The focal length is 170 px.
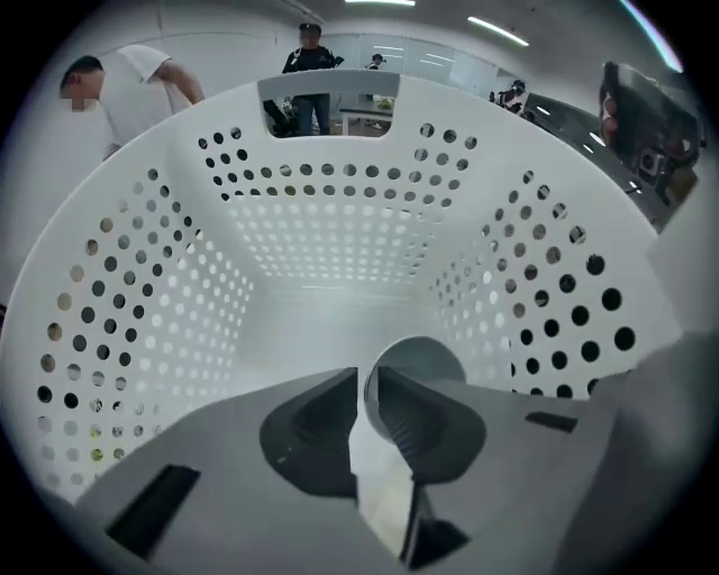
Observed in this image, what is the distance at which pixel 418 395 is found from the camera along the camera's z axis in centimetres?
8.2

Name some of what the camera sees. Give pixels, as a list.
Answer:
- white perforated plastic basket (327,226)
- small grey metal cup (418,354)

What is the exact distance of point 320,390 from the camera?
0.271 feet
